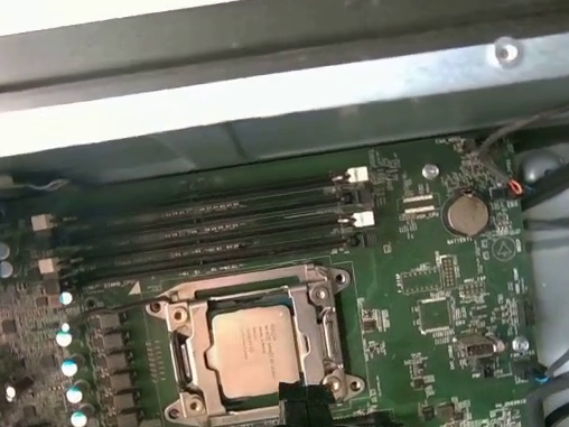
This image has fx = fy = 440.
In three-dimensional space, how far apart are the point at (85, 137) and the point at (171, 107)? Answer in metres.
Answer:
0.015 metres
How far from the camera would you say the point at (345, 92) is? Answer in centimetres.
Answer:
7.5 centimetres
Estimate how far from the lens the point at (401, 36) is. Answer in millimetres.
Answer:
75 millimetres
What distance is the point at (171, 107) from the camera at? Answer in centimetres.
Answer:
7.3 centimetres
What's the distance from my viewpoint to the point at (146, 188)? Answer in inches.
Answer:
8.8 inches
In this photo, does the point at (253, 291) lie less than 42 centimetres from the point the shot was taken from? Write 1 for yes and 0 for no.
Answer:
1
